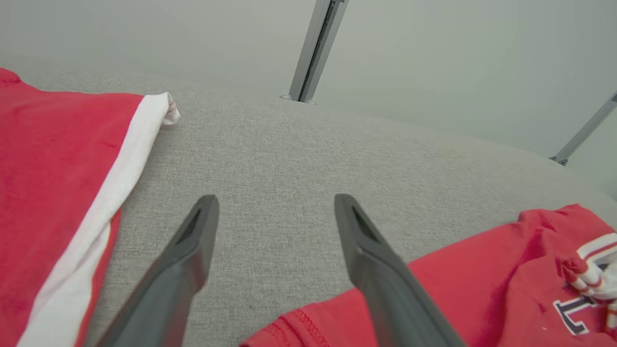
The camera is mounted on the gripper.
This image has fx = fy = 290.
From the camera, how far is the spot at [218, 2]? Roughly is fine. Reply in plain English.
=> The depth of the spot at [218, 2] is 60 cm.
From the camera, how far is the spot at [321, 217]? Roughly is fine. Reply in plain English.
=> The depth of the spot at [321, 217] is 22 cm.
From the camera, how far is the spot at [31, 220]? Roughly is fine. Reply in plain English.
=> The depth of the spot at [31, 220] is 13 cm.
From the camera, how far is the spot at [314, 195]? Roughly is fine. Reply in plain English.
=> The depth of the spot at [314, 195] is 24 cm.
From the camera, how far is the spot at [113, 31]? Roughly is fine. Reply in plain English.
=> The depth of the spot at [113, 31] is 59 cm.
From the camera, how far is the spot at [78, 325]? Roughly is fine. Reply in plain English.
=> The depth of the spot at [78, 325] is 11 cm.
Distance of the spot at [411, 261] from camera < 29 cm? Write 1 for yes and 0 for no.
=> 1
Measure the straight-line distance from the spot at [78, 325] to the spot at [411, 261]. Roughly is fine. Reply in plain English.
=> From the spot at [78, 325] to the spot at [411, 261] it is 20 cm.
